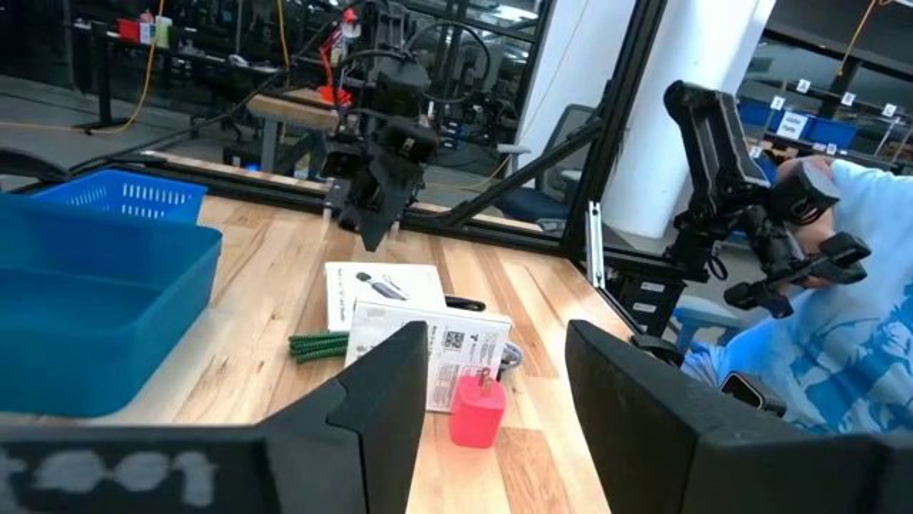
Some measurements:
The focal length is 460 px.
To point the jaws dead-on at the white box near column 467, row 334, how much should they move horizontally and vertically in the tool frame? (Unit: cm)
The gripper should go 0.5 centimetres left and 10.7 centimetres down.
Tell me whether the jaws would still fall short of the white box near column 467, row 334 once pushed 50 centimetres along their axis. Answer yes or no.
no
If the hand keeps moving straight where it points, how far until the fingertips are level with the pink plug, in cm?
17.1 centimetres more.
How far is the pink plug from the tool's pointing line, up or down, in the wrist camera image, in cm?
The pink plug is 14.7 centimetres down.
